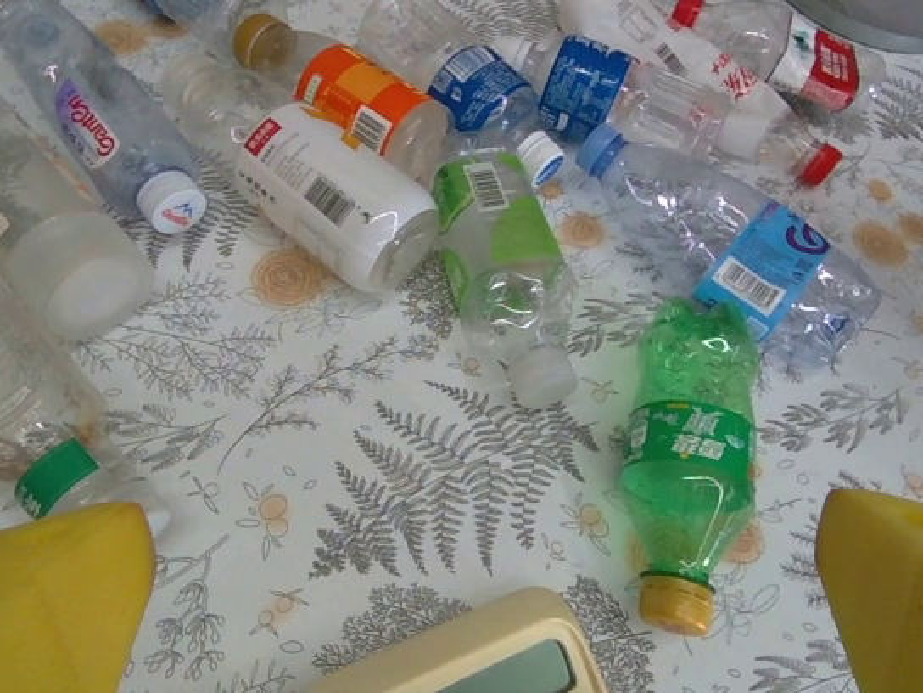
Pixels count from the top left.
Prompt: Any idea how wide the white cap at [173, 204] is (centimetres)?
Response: About 3.0 cm.

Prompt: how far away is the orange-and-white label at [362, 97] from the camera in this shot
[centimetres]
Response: About 38.6 cm.

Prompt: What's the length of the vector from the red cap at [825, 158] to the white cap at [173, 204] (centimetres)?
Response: About 43.2 cm.

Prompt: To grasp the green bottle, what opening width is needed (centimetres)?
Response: About 5.4 cm.

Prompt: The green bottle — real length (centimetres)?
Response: About 15.9 cm.

